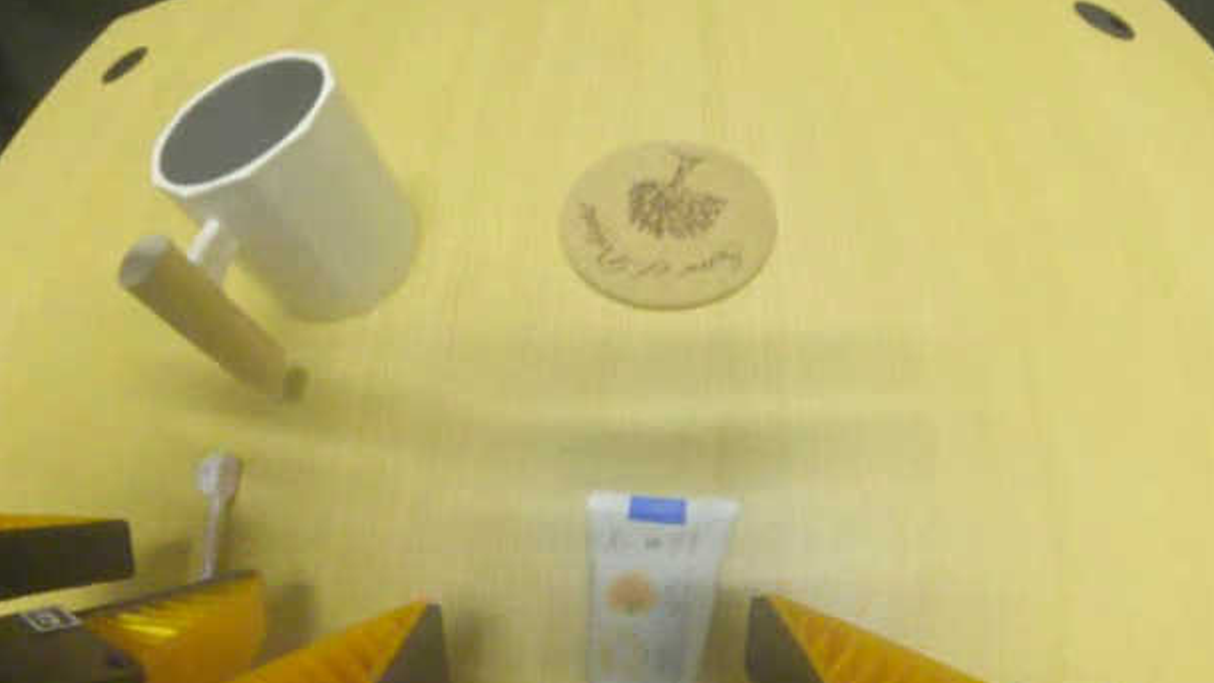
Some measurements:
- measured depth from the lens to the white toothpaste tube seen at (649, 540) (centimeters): 17.7
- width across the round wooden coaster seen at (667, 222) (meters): 0.087
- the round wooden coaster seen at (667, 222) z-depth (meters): 0.252
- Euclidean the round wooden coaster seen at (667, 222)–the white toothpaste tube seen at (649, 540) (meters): 0.141
